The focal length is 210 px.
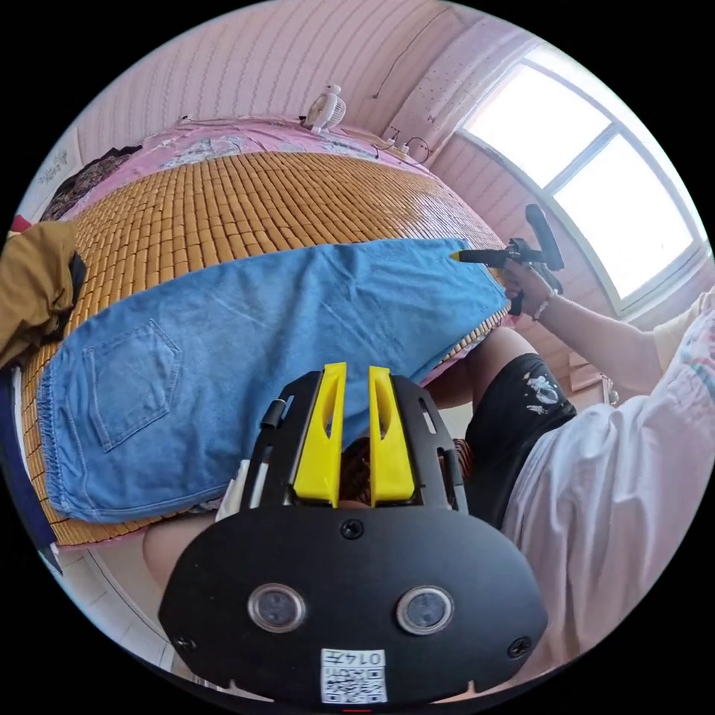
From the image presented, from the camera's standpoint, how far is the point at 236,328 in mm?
241

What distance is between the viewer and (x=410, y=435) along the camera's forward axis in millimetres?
80

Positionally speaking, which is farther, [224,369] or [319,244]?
[319,244]

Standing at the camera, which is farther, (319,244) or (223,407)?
(319,244)

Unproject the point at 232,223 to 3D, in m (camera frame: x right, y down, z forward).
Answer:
(-0.244, -0.272, 0.304)

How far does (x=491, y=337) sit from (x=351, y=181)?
2.111ft

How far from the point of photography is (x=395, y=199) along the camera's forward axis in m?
0.569

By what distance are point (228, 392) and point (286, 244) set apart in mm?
275

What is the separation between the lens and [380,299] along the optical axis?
355 millimetres

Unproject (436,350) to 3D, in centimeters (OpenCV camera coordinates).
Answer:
(13.8, -2.6, 36.2)

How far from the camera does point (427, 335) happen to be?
0.366 m

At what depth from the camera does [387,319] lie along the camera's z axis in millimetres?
343

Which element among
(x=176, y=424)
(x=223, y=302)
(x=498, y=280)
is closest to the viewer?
(x=176, y=424)

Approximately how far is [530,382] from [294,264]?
50.4 centimetres

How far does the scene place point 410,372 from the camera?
322 mm

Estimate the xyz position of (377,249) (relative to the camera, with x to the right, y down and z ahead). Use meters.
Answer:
(0.039, -0.245, 0.406)

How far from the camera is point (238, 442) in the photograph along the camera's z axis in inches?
7.86

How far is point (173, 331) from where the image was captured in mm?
204

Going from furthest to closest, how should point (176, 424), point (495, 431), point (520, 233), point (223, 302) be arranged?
point (520, 233) → point (495, 431) → point (223, 302) → point (176, 424)

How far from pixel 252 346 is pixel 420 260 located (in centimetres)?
41.5

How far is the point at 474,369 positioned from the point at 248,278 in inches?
20.77

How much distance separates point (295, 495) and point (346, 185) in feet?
2.451
